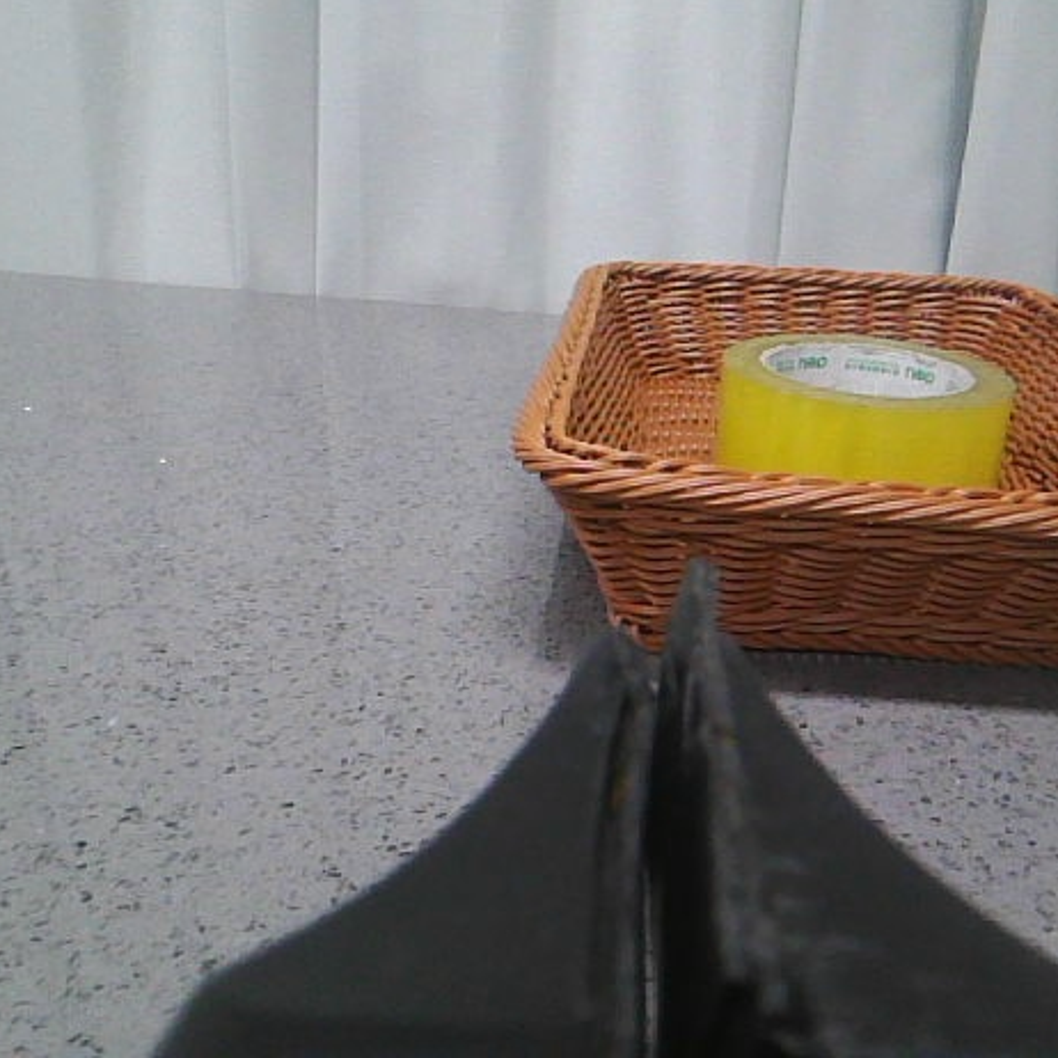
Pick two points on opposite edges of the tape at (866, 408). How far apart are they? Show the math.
Real size ≈ 10.5 cm
Edges: (720, 394), (1009, 427)
Size in pixels = sqrt((1009 - 720)^2 + (427 - 394)^2) = 291 px
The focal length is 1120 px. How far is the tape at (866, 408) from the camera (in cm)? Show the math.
Depth = focal length * real size / size in pixels = 1120 * 10.5 / 291 = 40.4 cm
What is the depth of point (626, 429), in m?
0.477
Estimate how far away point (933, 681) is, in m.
0.337
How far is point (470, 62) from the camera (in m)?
0.729
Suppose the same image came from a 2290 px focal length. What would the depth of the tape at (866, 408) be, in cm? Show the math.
Depth = focal length * real size / size in pixels = 2290 * 10.5 / 291 = 82.6 cm
